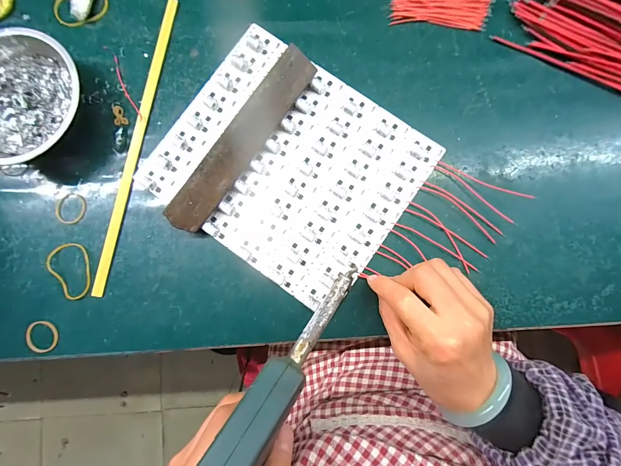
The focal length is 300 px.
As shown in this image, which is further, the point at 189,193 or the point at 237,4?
the point at 237,4

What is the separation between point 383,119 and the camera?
0.30 meters

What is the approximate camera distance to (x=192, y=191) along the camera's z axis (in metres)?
0.27

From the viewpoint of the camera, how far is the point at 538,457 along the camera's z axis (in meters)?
0.21

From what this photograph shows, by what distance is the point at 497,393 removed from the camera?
8.84 inches

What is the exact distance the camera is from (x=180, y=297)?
0.28m

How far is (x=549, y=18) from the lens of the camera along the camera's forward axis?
30.2cm

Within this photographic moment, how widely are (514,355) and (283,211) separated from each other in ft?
1.00

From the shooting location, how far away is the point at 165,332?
28.3cm

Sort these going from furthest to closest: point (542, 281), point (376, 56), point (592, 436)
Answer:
point (376, 56)
point (542, 281)
point (592, 436)

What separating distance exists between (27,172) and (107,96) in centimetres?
11.3

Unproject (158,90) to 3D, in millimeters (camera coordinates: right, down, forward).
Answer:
(-158, -148, 307)

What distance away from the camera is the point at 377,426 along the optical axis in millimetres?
287

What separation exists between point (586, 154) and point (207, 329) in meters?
0.41

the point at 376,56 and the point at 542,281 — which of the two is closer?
the point at 542,281

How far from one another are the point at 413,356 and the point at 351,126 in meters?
0.22

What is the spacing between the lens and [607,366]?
528 millimetres

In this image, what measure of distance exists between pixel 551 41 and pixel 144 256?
46.7 centimetres

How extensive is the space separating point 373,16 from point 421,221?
22.1cm

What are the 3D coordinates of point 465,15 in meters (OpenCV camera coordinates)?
(0.161, -0.226, 0.307)

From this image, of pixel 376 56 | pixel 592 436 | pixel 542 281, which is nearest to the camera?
pixel 592 436

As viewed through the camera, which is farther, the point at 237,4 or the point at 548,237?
the point at 237,4

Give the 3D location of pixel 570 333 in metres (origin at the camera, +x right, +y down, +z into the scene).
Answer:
(0.514, 0.199, 0.584)
